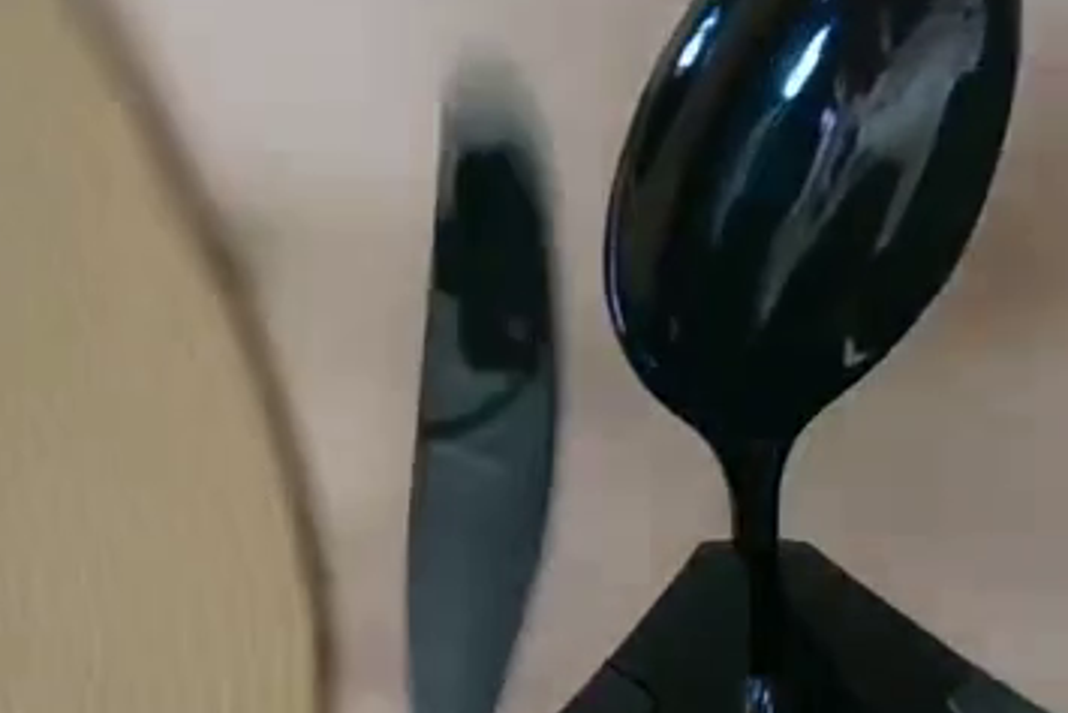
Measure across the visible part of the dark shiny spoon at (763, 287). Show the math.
Actual size ≈ 3.1 cm
Opposite edges: (609, 227), (895, 339)
Apparent size = √((895 - 609)² + (339 - 227)²) = 307 px
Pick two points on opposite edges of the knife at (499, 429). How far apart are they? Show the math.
Actual size ≈ 2.0 cm
Opposite edges: (420, 423), (555, 434)
Apparent size = √((555 - 420)² + (434 - 423)²) = 135 px
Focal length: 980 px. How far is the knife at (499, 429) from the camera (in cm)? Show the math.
Depth = focal length × actual size / apparent size = 980 × 2.0 / 135 = 14.5 cm
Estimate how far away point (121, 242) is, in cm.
13.7
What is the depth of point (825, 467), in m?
0.135
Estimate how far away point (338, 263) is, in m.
0.134
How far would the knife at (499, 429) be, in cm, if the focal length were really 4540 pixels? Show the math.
Depth = focal length × actual size / apparent size = 4540 × 2.0 / 135 = 67.3 cm
